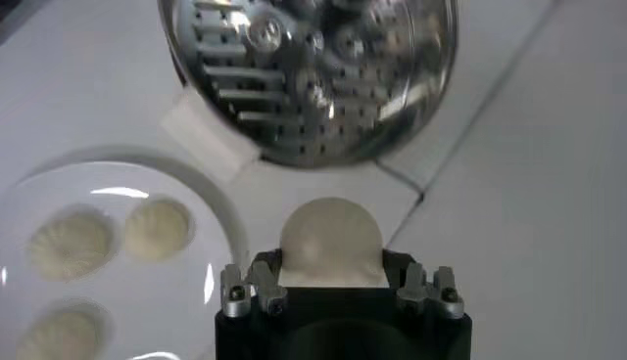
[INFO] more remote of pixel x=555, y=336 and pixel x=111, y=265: pixel x=555, y=336
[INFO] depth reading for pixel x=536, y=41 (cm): 68.0
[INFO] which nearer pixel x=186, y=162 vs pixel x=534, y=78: pixel x=186, y=162
